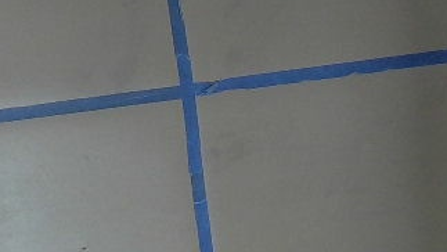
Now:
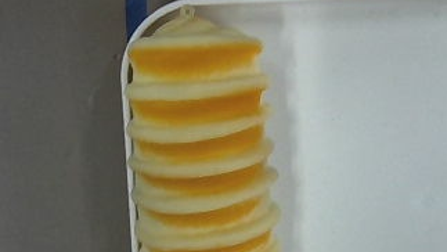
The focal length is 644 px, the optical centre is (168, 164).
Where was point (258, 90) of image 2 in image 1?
out of view
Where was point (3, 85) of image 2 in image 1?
[430, 135]
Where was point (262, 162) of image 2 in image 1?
out of view
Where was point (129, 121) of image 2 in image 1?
out of view
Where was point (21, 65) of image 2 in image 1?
[442, 122]
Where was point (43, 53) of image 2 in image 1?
out of view
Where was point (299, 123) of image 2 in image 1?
out of view
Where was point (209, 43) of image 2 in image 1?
out of view
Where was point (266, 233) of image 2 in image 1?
out of view
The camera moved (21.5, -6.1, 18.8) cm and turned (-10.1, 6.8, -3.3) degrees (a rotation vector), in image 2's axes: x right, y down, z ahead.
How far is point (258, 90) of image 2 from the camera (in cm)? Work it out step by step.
Same point in image 1: out of view, so can't triangulate
Estimated depth ≈ 27.2 cm
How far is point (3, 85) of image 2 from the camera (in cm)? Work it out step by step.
Same point in image 1: (430, 135)
Lens distortion: small
Without the rotation = (430, 135) rotated by (10.1, -6.8, 3.3) degrees = (353, 35)
Shift in x = 353 - 3 = 350 px
Pixels from centre = 353 - 168 = 185 px
Depth = (focal length * move right - pixels from centre * move ahead) / shift = (644 * 21.5 - 185 * 18.8) / 350 = (13846 - 3478) / 350 = 10368 / 350 = 29.6 cm
